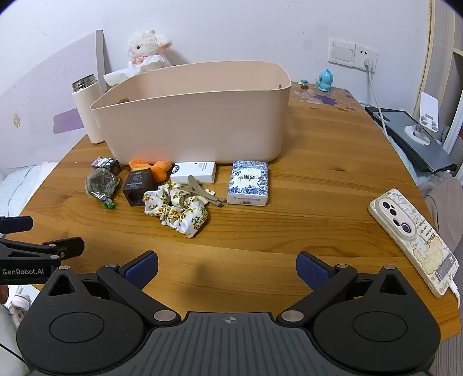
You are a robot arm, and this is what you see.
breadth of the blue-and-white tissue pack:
4.5 cm
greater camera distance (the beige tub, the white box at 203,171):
The white box
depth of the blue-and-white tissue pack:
24.6 cm
